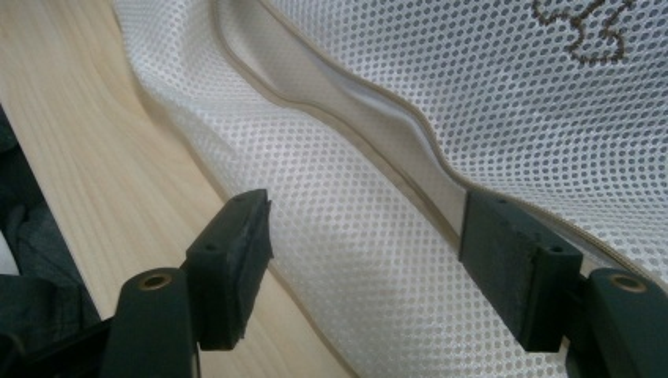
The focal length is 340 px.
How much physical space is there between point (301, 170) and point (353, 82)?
0.054m

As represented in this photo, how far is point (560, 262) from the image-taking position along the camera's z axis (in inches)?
2.61

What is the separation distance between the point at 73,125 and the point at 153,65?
0.171 ft

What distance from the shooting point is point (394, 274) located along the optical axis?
0.468ft

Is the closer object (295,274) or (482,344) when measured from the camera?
(482,344)

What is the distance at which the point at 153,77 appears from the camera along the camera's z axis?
0.184 metres

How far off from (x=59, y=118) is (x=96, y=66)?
0.124 feet

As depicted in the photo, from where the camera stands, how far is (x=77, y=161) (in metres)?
0.171

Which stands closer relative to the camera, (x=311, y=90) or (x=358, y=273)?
(x=358, y=273)

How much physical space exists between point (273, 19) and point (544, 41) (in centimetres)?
13.5

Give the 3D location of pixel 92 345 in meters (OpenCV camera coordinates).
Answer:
(-0.044, 0.029, 0.062)

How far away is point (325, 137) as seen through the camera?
17.2 centimetres

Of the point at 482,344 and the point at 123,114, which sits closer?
the point at 482,344

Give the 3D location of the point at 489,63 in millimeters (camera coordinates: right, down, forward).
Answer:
(72, -57, 157)

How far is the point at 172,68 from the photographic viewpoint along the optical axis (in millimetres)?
185

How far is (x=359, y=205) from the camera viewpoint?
0.509 feet

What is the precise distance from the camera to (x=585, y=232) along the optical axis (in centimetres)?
13.2

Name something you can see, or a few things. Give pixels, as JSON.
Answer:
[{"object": "mesh", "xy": [473, 101]}]
